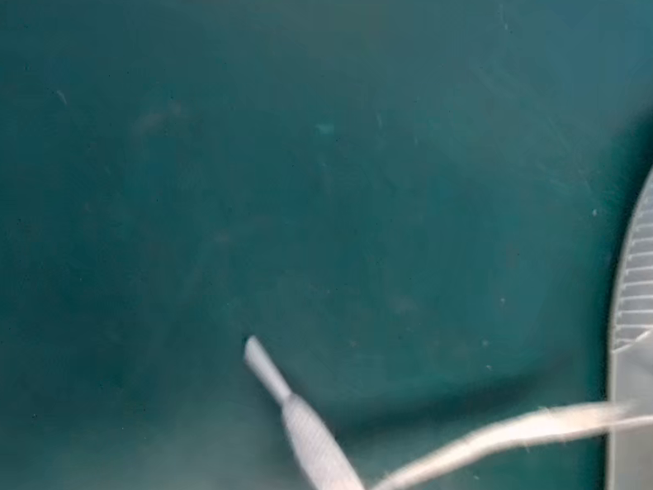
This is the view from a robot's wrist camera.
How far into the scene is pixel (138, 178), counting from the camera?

140 millimetres

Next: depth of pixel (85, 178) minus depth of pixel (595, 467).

-52 millimetres

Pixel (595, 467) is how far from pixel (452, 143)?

122 millimetres

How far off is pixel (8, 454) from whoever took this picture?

124 millimetres

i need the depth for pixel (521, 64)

183 millimetres

